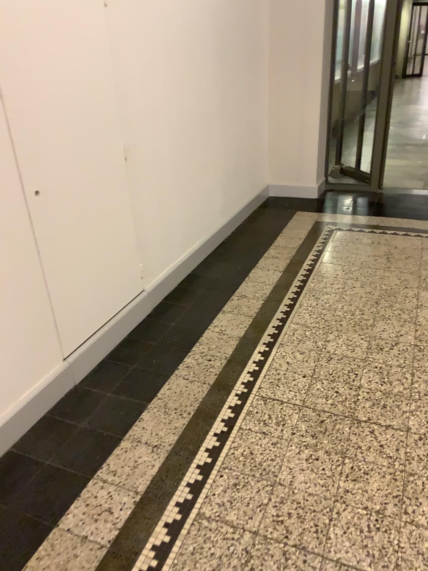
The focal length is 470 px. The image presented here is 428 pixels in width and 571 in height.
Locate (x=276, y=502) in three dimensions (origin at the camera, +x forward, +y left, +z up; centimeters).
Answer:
(154, -21, -72)

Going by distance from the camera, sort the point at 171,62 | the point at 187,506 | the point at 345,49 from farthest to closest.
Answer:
the point at 345,49
the point at 171,62
the point at 187,506

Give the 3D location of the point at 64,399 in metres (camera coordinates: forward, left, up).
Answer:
(2.04, 0.64, -0.52)

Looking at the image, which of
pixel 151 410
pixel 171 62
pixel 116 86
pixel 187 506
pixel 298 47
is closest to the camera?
pixel 187 506

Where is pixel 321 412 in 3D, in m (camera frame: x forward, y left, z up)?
(1.90, -0.43, -0.54)

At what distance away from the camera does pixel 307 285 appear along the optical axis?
2.90m

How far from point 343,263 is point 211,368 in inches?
55.2

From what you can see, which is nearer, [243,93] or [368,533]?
[368,533]

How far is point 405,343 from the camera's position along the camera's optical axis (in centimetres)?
229

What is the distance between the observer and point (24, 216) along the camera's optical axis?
69.0 inches

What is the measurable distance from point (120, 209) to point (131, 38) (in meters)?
0.80

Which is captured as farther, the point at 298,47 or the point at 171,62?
the point at 298,47

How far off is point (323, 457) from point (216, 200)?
86.2 inches

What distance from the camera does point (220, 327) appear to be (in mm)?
2500

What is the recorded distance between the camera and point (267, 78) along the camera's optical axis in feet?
13.2

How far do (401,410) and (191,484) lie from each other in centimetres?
88

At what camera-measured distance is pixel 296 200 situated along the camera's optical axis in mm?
4445

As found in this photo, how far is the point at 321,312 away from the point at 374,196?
2.19 meters

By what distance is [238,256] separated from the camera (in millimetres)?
3332

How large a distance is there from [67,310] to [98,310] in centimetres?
24

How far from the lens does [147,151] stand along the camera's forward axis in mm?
2518

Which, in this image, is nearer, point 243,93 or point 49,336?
point 49,336

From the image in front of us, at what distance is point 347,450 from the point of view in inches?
67.4
